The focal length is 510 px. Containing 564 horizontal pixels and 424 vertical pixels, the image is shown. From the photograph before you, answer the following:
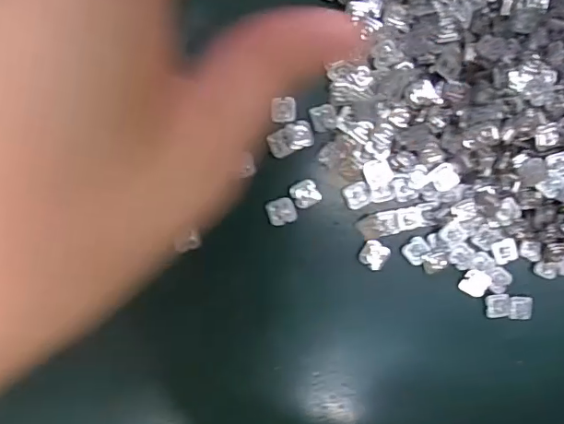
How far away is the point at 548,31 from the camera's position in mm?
213

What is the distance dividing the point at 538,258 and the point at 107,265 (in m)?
0.193

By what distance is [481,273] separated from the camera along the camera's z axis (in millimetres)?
222

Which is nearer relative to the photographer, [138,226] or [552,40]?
[138,226]

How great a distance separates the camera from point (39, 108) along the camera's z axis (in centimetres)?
7.7

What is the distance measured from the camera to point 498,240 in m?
0.222

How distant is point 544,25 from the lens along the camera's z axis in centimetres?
21.4

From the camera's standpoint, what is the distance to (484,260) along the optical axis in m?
0.222

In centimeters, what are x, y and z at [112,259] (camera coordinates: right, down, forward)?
(-3.3, 0.9, 9.9)

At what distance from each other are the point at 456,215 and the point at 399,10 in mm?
88

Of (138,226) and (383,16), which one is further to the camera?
(383,16)

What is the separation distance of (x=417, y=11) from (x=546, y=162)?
81mm

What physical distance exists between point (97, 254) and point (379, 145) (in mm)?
140

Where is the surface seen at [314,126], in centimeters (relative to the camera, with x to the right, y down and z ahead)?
(1.3, -3.5, 21.0)

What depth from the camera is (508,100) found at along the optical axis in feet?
0.686

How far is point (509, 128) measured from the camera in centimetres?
20.7

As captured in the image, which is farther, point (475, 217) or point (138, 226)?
point (475, 217)

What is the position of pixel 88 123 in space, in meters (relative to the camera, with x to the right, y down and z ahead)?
(-0.030, -0.014, 0.080)

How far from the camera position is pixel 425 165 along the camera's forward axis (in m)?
0.214

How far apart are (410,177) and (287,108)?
0.059 m

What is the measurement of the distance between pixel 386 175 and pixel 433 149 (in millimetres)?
22
